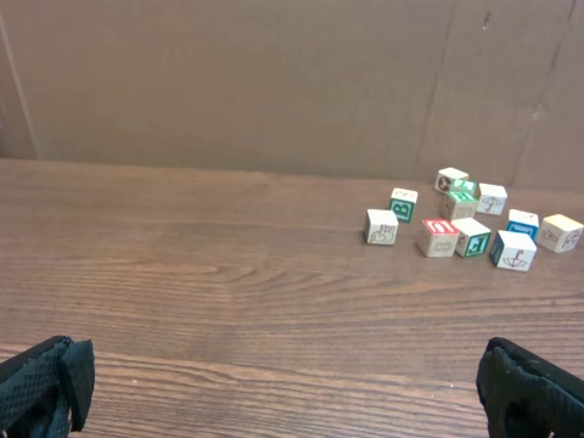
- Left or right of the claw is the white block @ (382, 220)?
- Right.
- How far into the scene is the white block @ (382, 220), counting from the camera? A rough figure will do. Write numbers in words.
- Forty-three centimetres.
